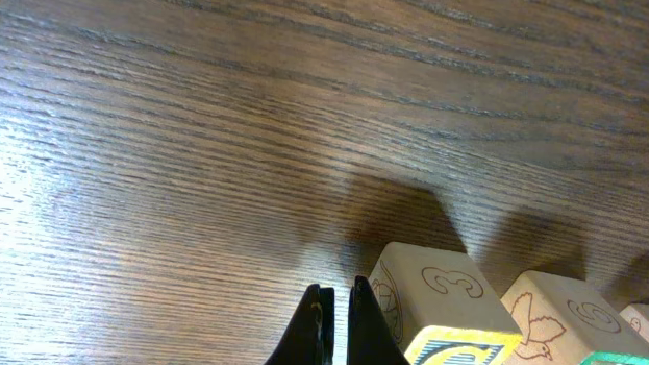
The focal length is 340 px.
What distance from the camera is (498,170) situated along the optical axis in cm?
9.3

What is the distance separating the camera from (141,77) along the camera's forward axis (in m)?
0.072

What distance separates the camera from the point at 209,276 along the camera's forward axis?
0.101 meters

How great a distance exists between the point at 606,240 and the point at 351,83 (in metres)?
0.105

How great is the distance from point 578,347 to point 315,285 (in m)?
0.076

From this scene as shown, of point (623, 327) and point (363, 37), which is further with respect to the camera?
point (623, 327)

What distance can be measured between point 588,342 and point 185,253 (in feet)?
0.380

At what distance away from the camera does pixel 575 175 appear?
97 millimetres

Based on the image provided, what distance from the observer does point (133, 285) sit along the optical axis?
0.100m

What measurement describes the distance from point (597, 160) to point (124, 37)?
0.124 metres

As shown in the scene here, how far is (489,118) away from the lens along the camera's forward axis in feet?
0.279

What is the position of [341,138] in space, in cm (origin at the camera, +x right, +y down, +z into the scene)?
(0.4, -1.1, 8.3)

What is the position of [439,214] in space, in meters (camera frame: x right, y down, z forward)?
(0.034, 0.009, 0.099)

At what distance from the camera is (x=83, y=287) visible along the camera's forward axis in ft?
0.322

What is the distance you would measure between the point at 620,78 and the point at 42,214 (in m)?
0.149

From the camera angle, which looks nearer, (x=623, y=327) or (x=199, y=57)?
(x=199, y=57)

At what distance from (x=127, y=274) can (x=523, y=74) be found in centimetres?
11.9

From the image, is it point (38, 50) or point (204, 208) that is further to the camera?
point (204, 208)

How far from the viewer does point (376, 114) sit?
81mm

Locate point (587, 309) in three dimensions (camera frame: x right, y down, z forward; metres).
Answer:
(0.084, 0.040, 0.106)

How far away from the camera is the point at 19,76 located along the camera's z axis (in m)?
0.069
